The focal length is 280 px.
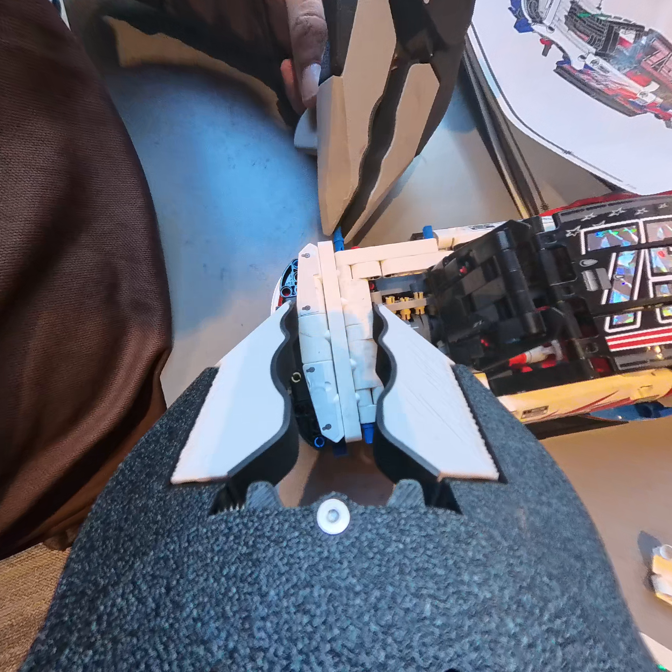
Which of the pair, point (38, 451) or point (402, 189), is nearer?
point (38, 451)

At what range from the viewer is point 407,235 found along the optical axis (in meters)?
0.203

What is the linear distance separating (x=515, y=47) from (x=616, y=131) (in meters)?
0.096

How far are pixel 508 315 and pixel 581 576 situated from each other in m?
0.083

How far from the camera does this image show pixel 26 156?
0.455 feet

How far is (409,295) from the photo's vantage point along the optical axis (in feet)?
0.528

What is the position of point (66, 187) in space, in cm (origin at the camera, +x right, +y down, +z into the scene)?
(-14.6, -8.0, 15.3)

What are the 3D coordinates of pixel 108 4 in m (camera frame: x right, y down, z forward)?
(-0.209, -0.305, 0.259)

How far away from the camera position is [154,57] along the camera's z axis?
0.802 feet

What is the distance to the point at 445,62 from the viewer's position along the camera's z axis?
0.154m

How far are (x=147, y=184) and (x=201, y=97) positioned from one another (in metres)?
0.101

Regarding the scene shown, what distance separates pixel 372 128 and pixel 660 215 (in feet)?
0.457

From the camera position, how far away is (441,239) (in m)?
0.153

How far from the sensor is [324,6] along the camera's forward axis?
0.380 feet

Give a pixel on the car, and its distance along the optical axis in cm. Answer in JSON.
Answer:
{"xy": [581, 72], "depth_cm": 19.7}

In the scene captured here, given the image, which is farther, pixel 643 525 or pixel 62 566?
pixel 62 566

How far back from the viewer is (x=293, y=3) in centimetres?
13.9

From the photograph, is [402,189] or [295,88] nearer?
[295,88]
